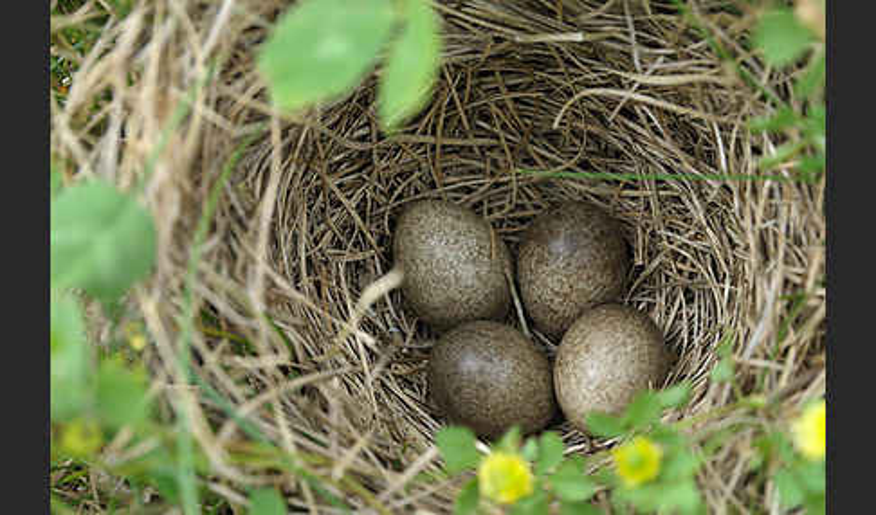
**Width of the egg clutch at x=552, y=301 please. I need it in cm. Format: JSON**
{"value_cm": 3.8}

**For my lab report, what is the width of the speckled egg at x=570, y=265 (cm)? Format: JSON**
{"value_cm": 1.7}

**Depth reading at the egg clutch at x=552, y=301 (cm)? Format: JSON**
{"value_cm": 20.0}

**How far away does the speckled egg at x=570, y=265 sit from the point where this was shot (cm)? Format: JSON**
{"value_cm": 19.8}

